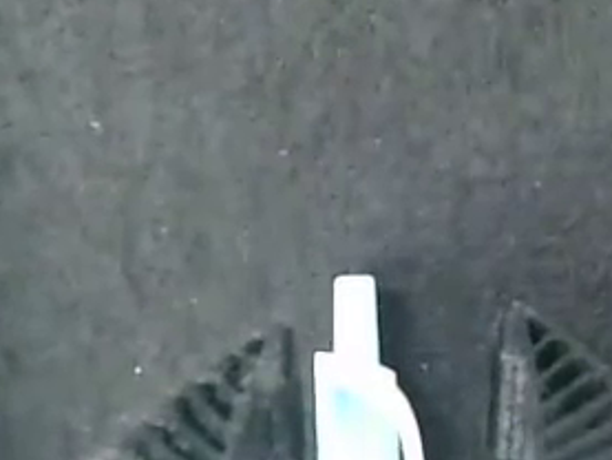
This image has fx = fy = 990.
Could you tell me how far apart the spot at (513,25) and the spot at (246,233) really are?
[A] 2 cm [B] 3 cm [C] 5 cm
Answer: [C] 5 cm
What depth does the camera see the spot at (224,40) at?
[A] 31 cm [B] 15 cm [C] 7 cm
Answer: [B] 15 cm
From where this photo was taken, how far away is the spot at (246,233)?
[A] 127 cm [B] 30 cm [C] 61 cm [D] 14 cm
Answer: [D] 14 cm
So is the spot at (290,80) further from the camera than 30 cm, would you say?
[A] Yes [B] No
Answer: [B] No
If I drew a straight line from the spot at (224,40) to the spot at (93,38), how long would it be? Roughly is fine.
Answer: 2 cm
Judge whether the spot at (166,1) lies more than 40 cm away from the camera.
[A] No [B] Yes
Answer: [A] No
For this image, determine the depth of the spot at (332,270).
[A] 7 cm [B] 30 cm [C] 62 cm [D] 14 cm
Answer: [D] 14 cm
the depth at the spot at (93,38)?
[A] 15 cm [B] 30 cm
Answer: [A] 15 cm
